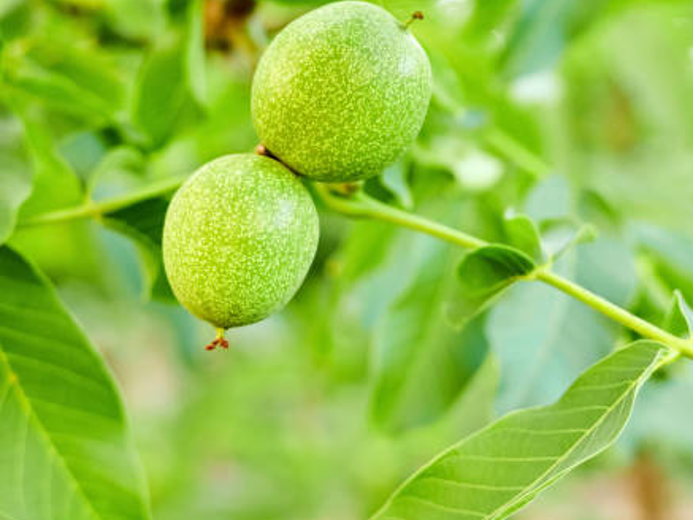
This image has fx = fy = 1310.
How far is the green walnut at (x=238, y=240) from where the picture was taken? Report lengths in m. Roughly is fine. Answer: 0.32 m.
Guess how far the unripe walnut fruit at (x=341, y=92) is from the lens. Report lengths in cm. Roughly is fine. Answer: 32 cm.
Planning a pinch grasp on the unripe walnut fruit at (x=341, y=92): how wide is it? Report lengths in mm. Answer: 44 mm.
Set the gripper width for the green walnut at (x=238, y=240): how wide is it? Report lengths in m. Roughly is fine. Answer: 0.04 m.
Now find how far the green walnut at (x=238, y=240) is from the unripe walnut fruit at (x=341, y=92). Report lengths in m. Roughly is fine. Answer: 0.04 m.
